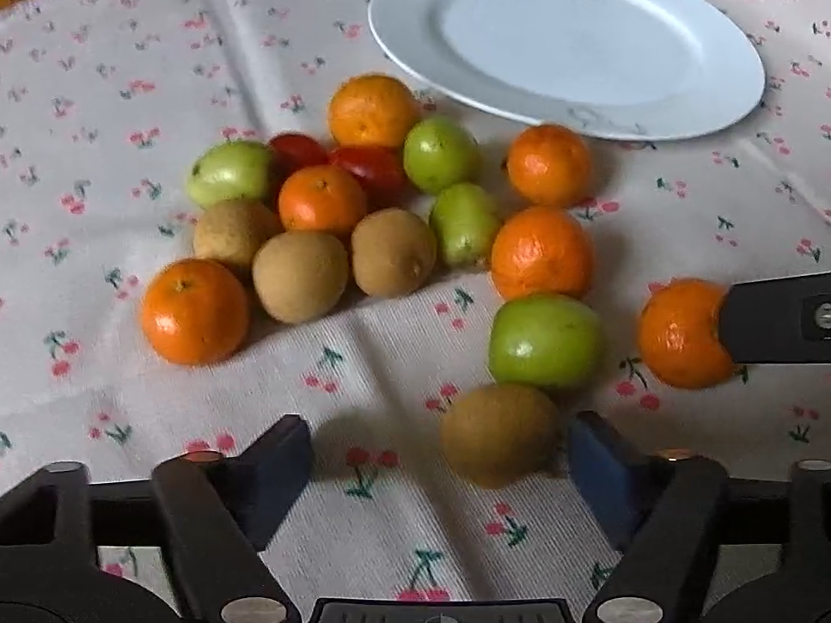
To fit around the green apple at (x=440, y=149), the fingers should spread 0.026 meters.
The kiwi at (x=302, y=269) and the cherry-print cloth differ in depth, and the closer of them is the kiwi.
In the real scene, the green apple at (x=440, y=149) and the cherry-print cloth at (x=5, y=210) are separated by 0.183 meters, point to point.
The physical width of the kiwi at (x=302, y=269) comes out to 0.029 meters.
